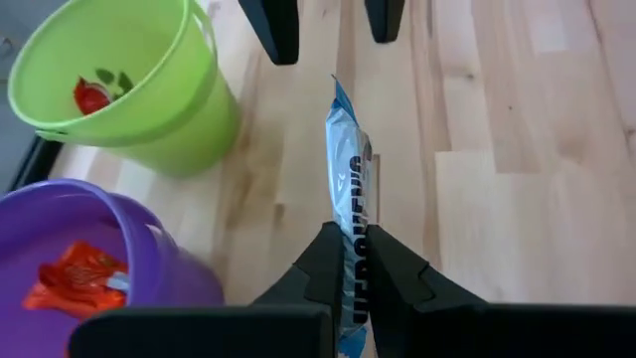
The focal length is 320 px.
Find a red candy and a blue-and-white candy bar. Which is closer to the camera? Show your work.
Red candy: pixel (89, 96), depth ≈ 27.4 cm
Blue-and-white candy bar: pixel (350, 189), depth ≈ 10.0 cm
Comparison: 10.0 < 27.4
Closer to the camera: blue-and-white candy bar
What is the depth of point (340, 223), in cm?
10.1
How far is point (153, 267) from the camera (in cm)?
15.9
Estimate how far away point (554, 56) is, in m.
0.27
